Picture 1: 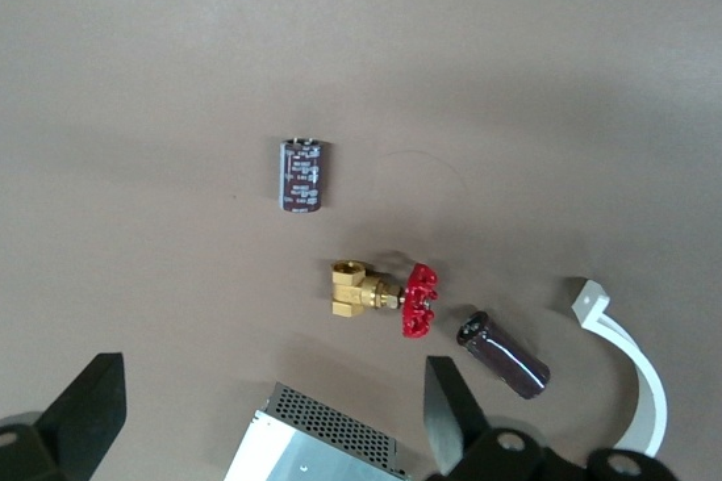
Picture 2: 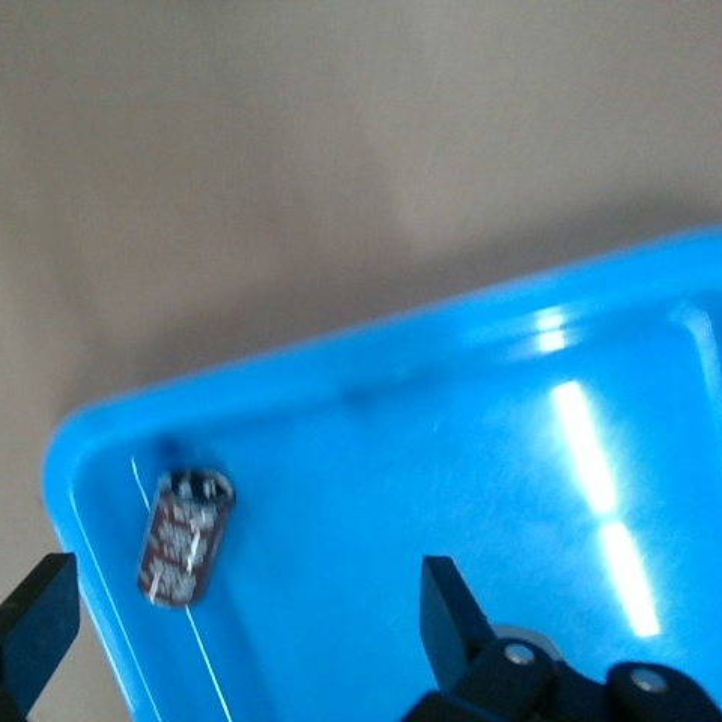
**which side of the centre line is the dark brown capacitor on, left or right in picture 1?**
right

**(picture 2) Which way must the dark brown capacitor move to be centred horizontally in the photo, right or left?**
right

